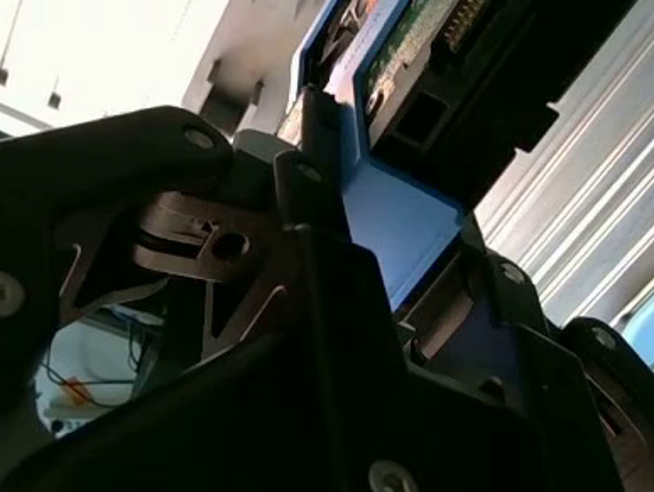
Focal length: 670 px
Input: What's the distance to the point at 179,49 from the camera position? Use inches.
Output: Approximately 18.5 in.
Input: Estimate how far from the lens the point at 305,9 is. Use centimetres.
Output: 44.3 cm, roughly.
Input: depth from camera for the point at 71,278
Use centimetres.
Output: Maybe 9.5 cm.
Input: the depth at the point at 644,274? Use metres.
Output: Looks like 0.587 m.
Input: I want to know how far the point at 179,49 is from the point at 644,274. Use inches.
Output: It comes to 17.1 in.
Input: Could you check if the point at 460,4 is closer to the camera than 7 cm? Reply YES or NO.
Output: NO.
